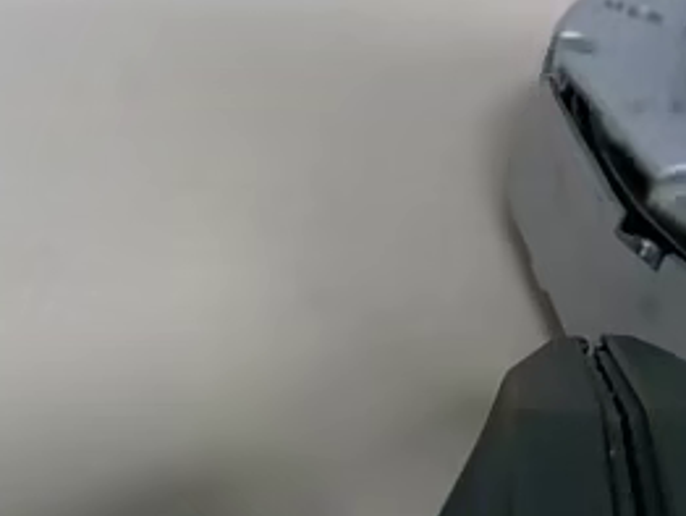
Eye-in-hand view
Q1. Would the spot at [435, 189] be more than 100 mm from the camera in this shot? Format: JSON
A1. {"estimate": true}

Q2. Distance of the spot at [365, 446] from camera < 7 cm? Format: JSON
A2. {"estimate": false}

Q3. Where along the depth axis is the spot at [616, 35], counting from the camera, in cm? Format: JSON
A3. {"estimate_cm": 14.6}

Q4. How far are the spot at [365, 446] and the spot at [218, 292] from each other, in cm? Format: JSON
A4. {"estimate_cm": 3.4}

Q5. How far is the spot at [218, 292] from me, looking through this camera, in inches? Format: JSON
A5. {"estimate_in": 6.1}

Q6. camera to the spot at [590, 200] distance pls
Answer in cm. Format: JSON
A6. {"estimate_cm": 13.1}

